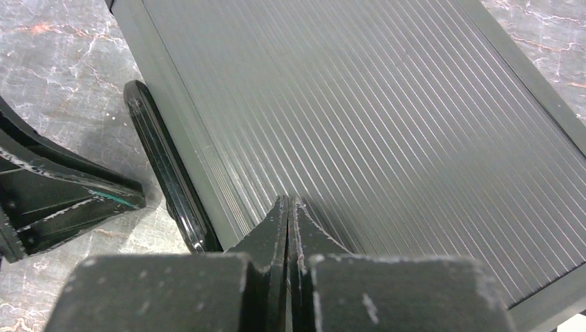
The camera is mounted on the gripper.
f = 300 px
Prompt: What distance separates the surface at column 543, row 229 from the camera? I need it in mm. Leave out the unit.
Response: 146

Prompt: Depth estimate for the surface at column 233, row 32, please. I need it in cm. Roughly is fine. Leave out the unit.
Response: 18

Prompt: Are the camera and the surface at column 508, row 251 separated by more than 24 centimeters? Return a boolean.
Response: false

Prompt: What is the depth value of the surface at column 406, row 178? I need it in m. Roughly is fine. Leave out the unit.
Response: 0.15

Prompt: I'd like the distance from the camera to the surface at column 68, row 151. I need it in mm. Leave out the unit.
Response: 216

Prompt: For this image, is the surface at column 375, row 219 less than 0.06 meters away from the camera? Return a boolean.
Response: false

